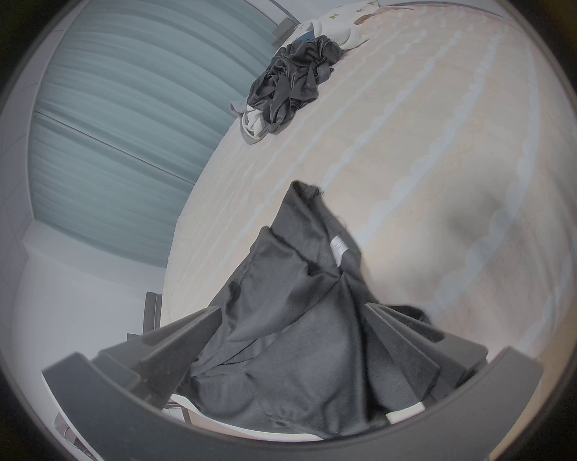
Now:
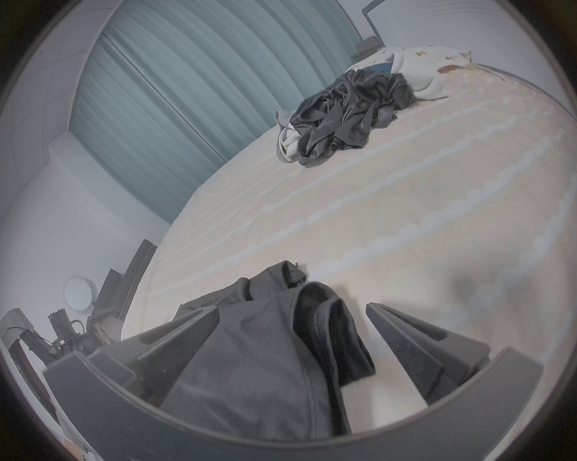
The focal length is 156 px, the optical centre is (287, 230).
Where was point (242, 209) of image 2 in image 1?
[234, 195]
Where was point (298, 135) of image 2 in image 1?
[259, 111]
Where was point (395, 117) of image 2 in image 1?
[332, 69]
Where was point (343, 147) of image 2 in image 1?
[301, 104]
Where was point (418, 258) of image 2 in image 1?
[394, 128]
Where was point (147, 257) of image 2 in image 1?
[157, 306]
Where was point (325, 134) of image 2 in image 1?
[282, 100]
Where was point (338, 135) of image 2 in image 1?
[293, 96]
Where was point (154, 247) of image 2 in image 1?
[159, 294]
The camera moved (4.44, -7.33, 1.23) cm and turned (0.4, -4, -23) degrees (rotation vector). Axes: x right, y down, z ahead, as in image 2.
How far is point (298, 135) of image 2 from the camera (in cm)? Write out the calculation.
Match in image 1: (259, 111)
Lens distortion: too large to triangulate
Estimated depth ≈ 29.4 cm
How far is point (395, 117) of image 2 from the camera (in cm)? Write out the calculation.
Match in image 1: (332, 69)
Lens distortion: too large to triangulate
Estimated depth ≈ 22.6 cm
